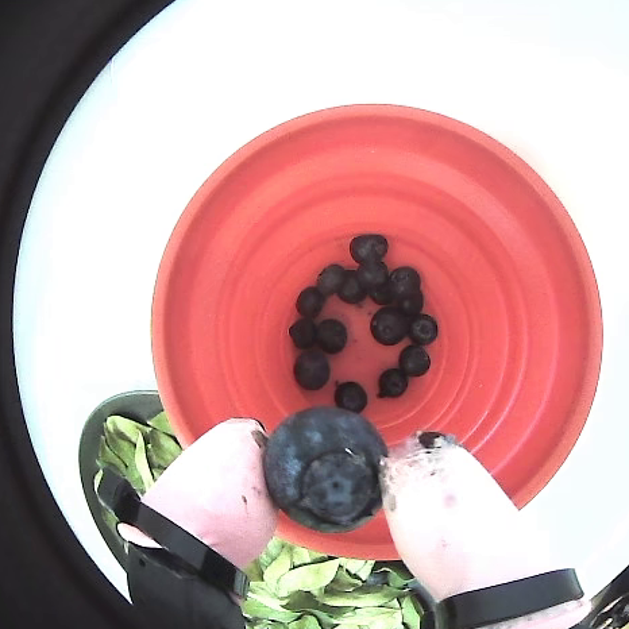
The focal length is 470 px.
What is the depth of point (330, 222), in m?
0.200
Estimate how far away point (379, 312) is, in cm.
20.8
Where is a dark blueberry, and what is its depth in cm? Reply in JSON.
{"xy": [312, 371], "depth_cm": 19.7}
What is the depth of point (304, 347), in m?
0.206
